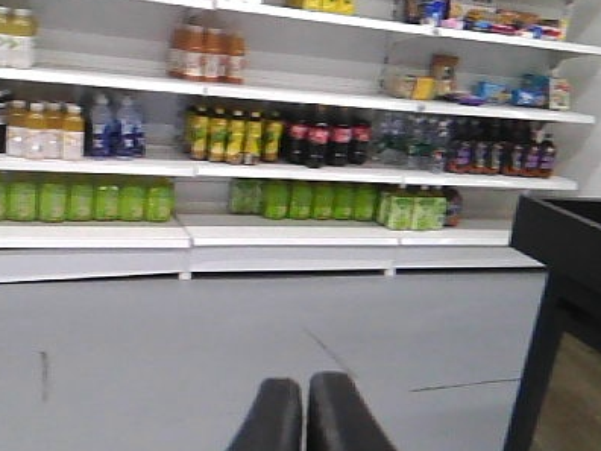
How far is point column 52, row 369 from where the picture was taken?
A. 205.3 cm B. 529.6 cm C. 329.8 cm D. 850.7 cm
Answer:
A
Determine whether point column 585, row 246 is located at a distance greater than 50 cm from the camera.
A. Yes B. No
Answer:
A
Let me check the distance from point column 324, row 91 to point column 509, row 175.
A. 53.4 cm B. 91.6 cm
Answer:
B
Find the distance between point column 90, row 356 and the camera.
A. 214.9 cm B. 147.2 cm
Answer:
A
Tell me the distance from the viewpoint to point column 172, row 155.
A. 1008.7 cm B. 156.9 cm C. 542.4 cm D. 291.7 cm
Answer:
D
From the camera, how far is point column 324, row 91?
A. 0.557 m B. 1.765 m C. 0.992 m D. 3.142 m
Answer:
D
